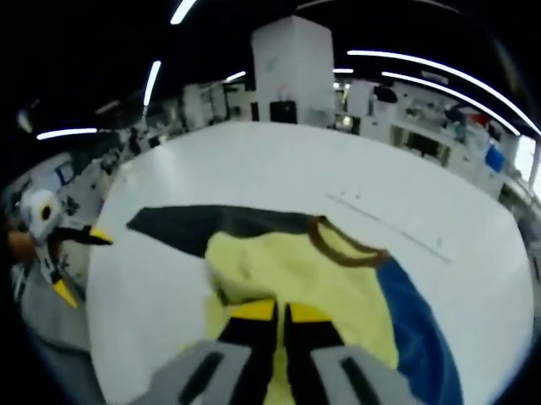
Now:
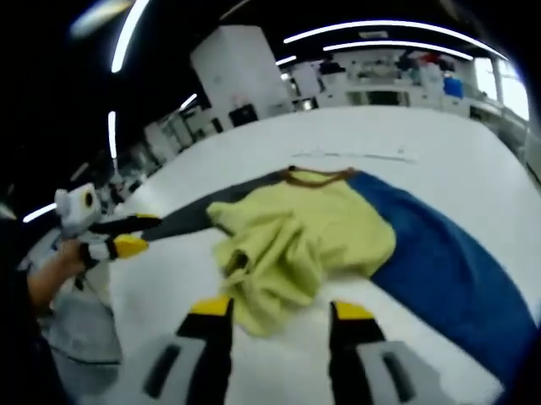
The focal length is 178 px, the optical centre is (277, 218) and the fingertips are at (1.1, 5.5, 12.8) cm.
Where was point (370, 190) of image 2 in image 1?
[395, 291]
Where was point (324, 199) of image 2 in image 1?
[343, 285]
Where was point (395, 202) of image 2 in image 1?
[413, 317]
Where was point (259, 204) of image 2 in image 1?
[269, 257]
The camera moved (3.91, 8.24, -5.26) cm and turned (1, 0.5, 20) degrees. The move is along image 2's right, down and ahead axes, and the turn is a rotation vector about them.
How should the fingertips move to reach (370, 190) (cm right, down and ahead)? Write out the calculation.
Same point in image 1: (395, 291)
Lens distortion: too large to triangulate
Depth ≈ 23.0 cm
Right of the camera ≈ 13.4 cm
Down from the camera ≈ -4.2 cm
Offset = (right, down, depth) − fingertips = (13.4, -4.2, 23.0) − (1.1, 5.5, 12.8) = (12.3, -9.7, 10.2) cm
Would closing now pinch that exact spot? no
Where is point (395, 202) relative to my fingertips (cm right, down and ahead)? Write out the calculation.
Same point in image 1: (413, 317)
Lens distortion: too large to triangulate
Depth ≈ 19.7 cm
Right of the camera ≈ 15.5 cm
Down from the camera ≈ -2.2 cm
Offset = (right, down, depth) − fingertips = (15.5, -2.2, 19.7) − (1.1, 5.5, 12.8) = (14.4, -7.7, 6.9) cm
Would closing now pinch that exact spot? no
